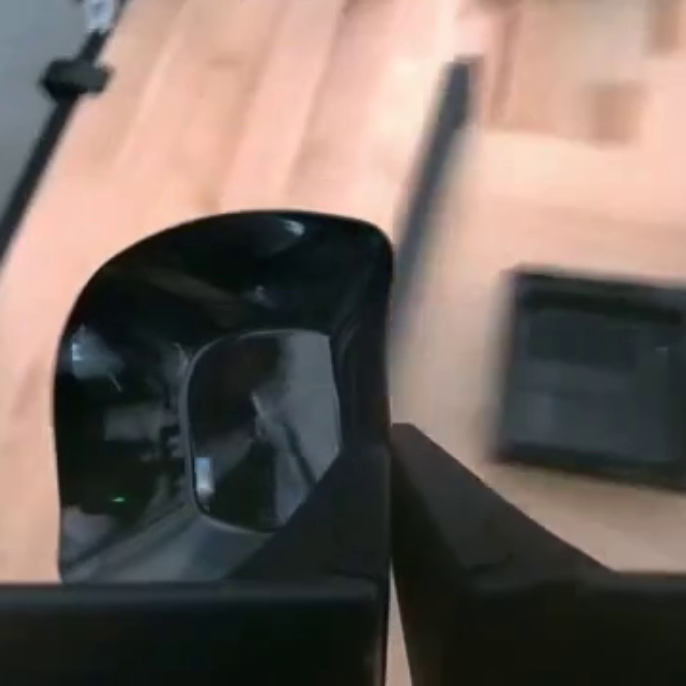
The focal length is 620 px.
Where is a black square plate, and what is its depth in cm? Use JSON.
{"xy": [608, 374], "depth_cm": 18.8}
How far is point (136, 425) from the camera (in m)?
0.135
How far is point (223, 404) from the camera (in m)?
0.131
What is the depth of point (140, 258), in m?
0.131
